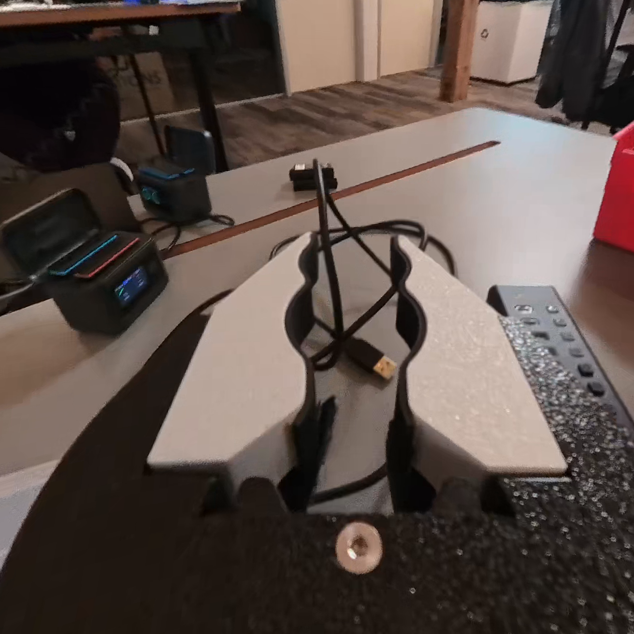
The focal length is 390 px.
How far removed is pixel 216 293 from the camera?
34.8 cm

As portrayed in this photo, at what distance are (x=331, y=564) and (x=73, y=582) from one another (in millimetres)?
33

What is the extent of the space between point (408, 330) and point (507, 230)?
0.35 meters

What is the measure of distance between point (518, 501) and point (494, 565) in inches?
0.50

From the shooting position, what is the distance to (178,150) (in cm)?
45.0

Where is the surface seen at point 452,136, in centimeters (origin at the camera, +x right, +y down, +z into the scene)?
(23.4, -31.3, 61.9)

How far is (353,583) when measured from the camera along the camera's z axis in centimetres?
5.0

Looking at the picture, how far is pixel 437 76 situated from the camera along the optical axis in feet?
13.91

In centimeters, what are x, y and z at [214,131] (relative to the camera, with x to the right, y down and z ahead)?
(-49.2, -91.4, 186.2)

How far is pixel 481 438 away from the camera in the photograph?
0.07 meters

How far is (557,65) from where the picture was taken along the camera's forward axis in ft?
5.38

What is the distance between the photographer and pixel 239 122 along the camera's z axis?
319.7cm

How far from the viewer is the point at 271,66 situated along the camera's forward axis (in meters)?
3.66

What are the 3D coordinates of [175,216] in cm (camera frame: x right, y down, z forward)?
(-15.2, -11.4, 43.3)

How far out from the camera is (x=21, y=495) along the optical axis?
130mm

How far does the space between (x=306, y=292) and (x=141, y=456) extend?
52 mm

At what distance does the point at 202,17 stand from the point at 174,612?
69.98 inches
